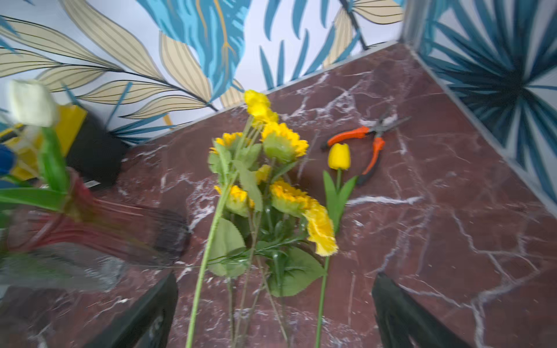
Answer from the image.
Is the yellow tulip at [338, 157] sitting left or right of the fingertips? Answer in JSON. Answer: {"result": "right"}
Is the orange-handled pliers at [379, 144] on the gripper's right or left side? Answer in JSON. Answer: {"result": "right"}
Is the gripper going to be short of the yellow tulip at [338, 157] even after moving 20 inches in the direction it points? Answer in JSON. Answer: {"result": false}
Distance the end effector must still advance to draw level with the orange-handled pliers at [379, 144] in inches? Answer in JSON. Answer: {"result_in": 10.5}
